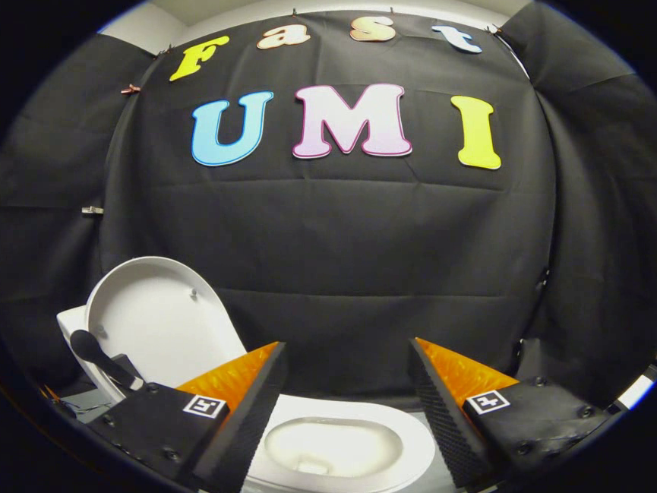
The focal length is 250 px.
distance from camera to the spot at (478, 336) (cm)	67.7
Euclidean distance the spot at (409, 148) to the spot at (369, 346) (cm)	71.2
camera-to-spot at (440, 332) distance (cm)	69.3
